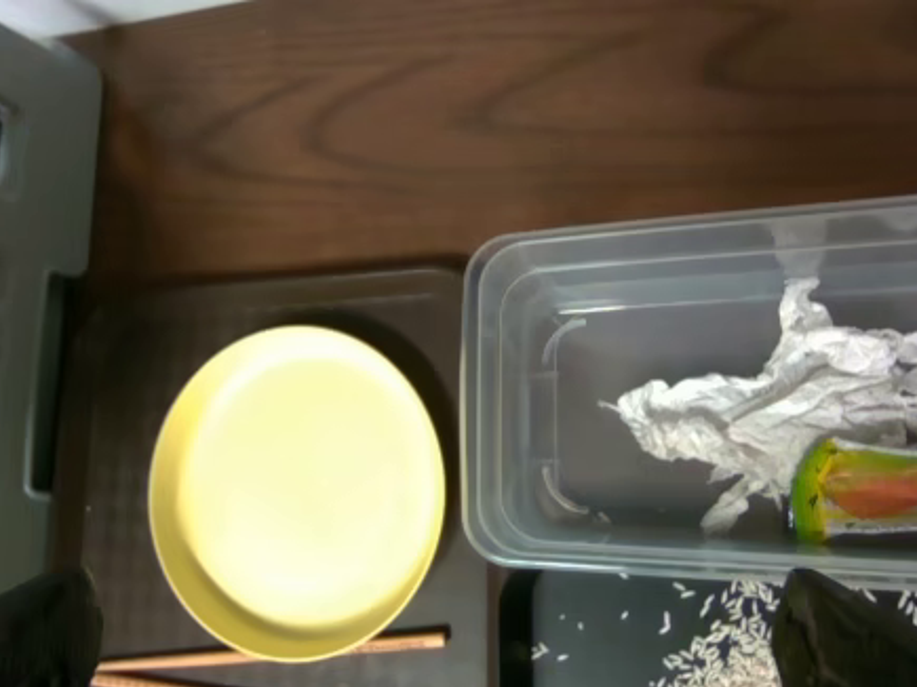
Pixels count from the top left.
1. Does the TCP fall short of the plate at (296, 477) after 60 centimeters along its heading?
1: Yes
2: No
2
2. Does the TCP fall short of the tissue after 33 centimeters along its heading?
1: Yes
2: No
2
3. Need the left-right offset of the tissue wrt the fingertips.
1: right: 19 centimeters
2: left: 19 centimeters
1
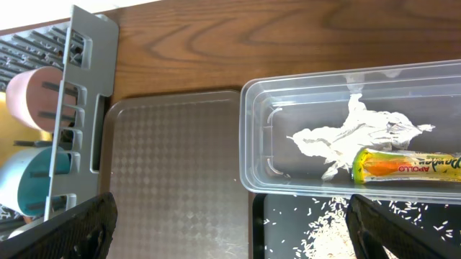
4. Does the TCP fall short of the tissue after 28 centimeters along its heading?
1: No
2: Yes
1
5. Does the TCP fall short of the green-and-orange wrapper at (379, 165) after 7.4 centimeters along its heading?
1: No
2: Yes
2
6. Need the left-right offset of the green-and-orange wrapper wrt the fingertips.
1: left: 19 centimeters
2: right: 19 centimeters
2
